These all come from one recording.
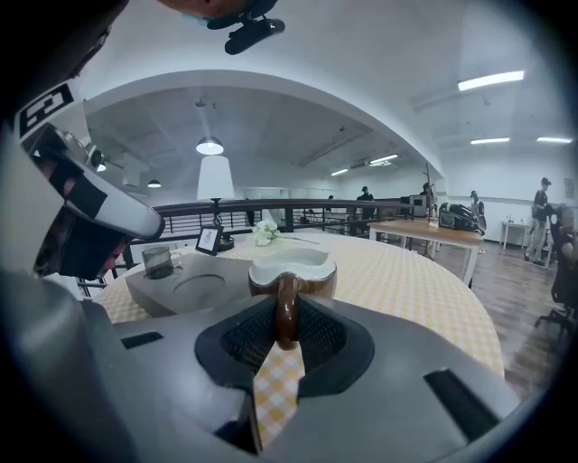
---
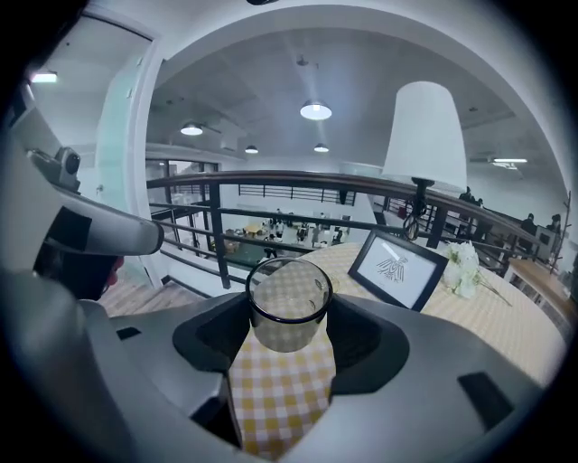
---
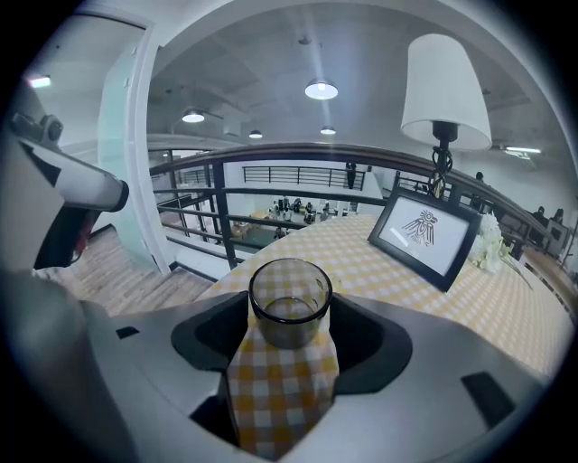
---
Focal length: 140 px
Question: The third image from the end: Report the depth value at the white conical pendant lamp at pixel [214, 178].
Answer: 45.3 centimetres.

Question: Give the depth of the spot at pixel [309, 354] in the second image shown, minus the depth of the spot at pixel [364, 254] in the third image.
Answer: -7.1 centimetres.

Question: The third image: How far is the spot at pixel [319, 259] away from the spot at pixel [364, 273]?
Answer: 6.1 centimetres.

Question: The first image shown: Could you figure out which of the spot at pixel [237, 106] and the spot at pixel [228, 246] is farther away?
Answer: The spot at pixel [237, 106].

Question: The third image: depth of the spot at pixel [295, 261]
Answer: 10.3 centimetres.

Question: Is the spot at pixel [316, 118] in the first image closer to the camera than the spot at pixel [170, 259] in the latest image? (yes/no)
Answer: No.

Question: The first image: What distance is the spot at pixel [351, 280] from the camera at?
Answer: 26.8 centimetres.

